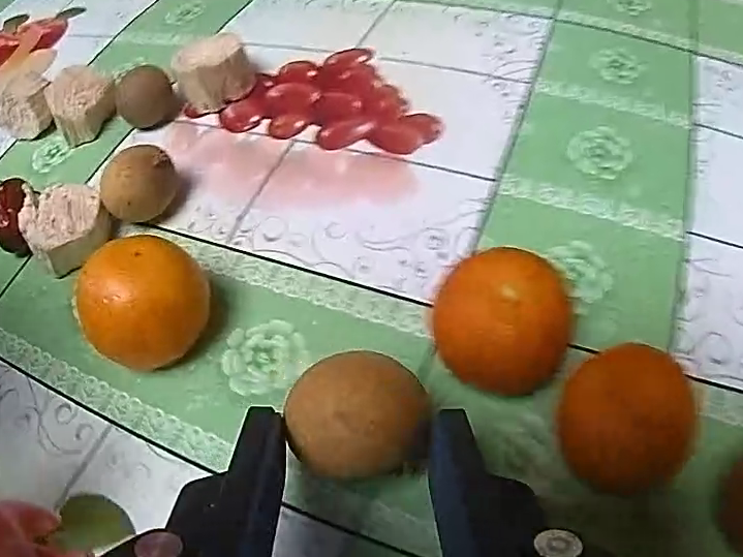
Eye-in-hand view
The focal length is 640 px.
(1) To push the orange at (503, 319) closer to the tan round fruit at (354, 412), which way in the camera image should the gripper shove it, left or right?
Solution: left
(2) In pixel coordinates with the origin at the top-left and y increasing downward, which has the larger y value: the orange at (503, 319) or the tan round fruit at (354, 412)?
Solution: the tan round fruit
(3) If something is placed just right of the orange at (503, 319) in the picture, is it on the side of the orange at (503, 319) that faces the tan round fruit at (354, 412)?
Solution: no
